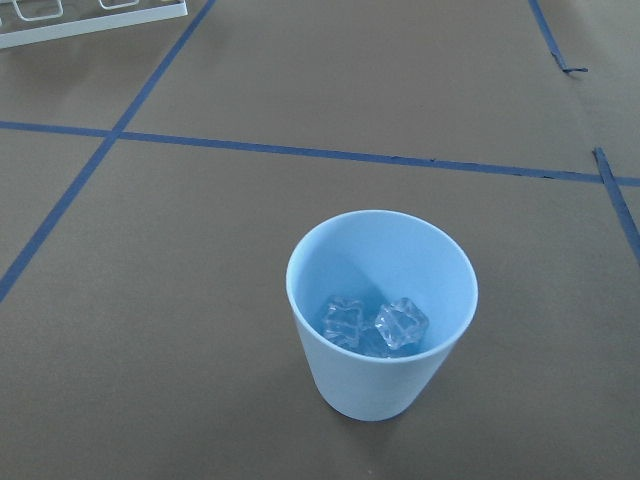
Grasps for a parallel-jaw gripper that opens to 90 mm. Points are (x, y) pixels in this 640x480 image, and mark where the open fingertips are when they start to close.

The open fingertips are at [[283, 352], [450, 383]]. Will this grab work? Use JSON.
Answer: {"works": true}

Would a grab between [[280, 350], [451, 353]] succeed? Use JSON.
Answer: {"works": true}

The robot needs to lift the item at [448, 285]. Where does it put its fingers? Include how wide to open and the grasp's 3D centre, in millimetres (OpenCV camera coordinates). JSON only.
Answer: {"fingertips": [[282, 350], [451, 384]], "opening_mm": 90, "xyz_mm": [24, 66, 246]}

